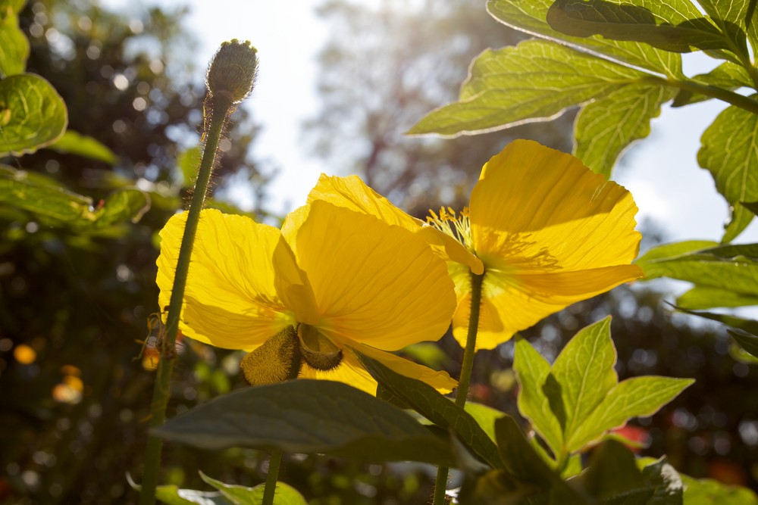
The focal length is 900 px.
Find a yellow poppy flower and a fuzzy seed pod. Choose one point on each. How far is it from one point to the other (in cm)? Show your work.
Yellow poppy flower: pixel (520, 235), depth ≈ 23.6 cm
Fuzzy seed pod: pixel (233, 70), depth ≈ 18.0 cm
Gap across the image ≈ 7.3 cm
Depth gap = 23.6 - 18.0 = 5.6 cm
Total distance = √(gap across the image² + depth gap²) = √(7.3² + 5.6²) = 9.2 cm
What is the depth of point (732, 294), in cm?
29.5
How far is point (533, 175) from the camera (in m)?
0.228
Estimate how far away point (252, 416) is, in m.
0.157
